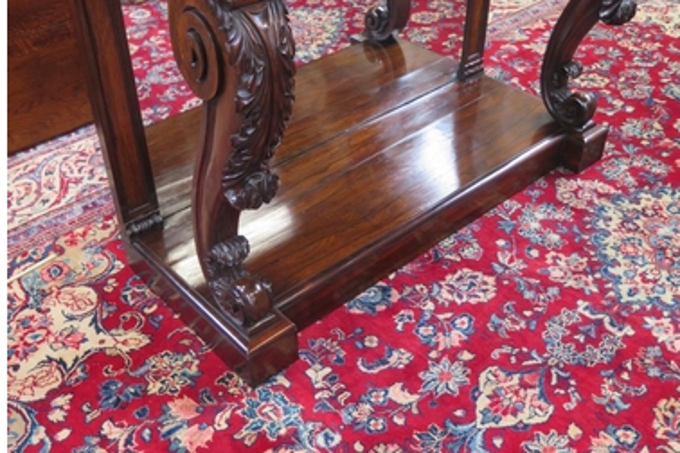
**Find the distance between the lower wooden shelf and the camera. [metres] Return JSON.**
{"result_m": 2.13}

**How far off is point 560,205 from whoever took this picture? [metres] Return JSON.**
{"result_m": 2.23}

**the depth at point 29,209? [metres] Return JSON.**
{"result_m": 2.22}

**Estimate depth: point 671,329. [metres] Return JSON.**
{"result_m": 1.94}

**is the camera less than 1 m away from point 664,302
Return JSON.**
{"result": false}

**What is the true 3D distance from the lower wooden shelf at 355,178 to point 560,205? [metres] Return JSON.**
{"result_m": 0.43}

